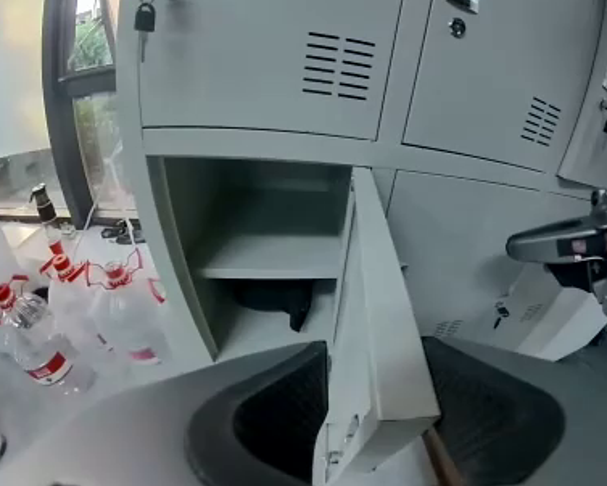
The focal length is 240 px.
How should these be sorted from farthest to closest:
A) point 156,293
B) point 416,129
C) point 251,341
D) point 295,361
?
point 156,293
point 251,341
point 416,129
point 295,361

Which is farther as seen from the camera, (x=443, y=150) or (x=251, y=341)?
(x=251, y=341)

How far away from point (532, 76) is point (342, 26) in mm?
250

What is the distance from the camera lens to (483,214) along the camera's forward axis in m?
0.298

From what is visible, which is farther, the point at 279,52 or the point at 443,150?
the point at 443,150

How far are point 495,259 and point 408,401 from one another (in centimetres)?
41.1

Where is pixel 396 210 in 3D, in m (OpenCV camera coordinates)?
(0.119, -0.043, 0.295)

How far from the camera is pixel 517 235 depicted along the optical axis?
21.7cm

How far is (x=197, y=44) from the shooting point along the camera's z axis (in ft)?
0.634

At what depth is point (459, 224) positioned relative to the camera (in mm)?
308

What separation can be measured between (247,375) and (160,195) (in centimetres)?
29.4

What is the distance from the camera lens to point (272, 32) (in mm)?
188

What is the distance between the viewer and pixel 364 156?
25.6 centimetres

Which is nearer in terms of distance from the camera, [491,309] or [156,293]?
[491,309]

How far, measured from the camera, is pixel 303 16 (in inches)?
7.00

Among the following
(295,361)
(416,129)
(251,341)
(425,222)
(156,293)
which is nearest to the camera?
(295,361)

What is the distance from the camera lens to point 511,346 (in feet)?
1.897

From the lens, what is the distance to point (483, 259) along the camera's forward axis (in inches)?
13.79

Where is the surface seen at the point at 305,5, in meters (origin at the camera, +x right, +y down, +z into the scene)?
(-0.012, -0.218, 0.171)

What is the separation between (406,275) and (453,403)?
0.318 metres

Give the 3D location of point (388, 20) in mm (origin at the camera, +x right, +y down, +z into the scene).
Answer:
(70, -218, 172)

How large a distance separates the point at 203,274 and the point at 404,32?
0.450 meters

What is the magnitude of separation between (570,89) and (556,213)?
22.9 cm
